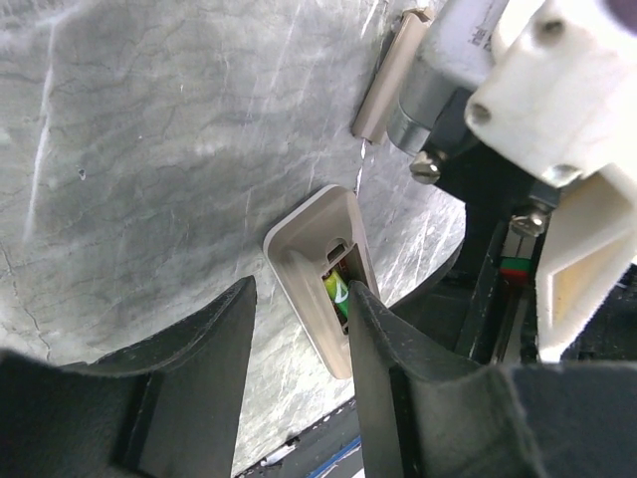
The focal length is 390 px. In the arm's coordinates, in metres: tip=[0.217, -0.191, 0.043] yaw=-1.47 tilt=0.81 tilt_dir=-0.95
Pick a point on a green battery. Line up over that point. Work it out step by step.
Green battery: pixel (334, 284)
Going straight down, the gripper lands at: (250, 251)
Error right in the picture ≈ 0.033 m
Error up in the picture ≈ -0.021 m
Picture right, in the arm's axes = (cos(yaw), sin(yaw)) = (cos(-1.47), sin(-1.47)) = (0.101, -0.995)
Picture up, in the arm's axes = (-sin(yaw), cos(yaw)) = (0.995, 0.101)
Move = error right × picture right + error up × picture up = 0.033 × (0.101, -0.995) + (-0.021) × (0.995, 0.101) = (-0.018, -0.035) m
Target = tip + move = (0.217, -0.191) + (-0.018, -0.035) = (0.199, -0.226) m
Length of the move = √((-0.018)² + (-0.035)²) = 0.039 m
Lined up to begin with (within 0.02 m)? 0.039 ≥ 0.02, so no
